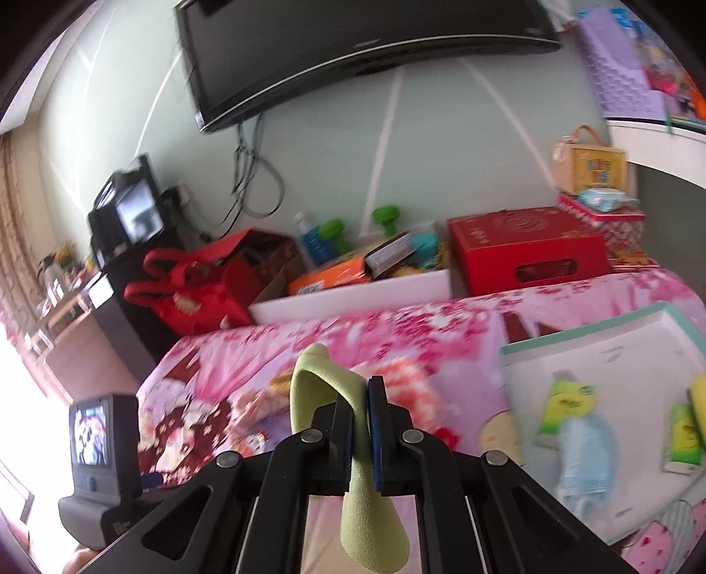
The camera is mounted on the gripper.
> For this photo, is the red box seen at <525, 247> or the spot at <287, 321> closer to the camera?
The red box seen at <525, 247> is closer.
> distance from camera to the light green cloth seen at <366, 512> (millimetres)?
Close to 97mm.
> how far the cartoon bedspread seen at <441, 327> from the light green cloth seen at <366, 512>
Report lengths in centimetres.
roughly 30.4cm
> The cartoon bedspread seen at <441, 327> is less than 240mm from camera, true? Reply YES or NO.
NO.
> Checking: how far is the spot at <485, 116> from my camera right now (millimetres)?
The camera is 498mm from the spot at <485, 116>.
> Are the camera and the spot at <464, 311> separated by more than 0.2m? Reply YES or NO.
YES.
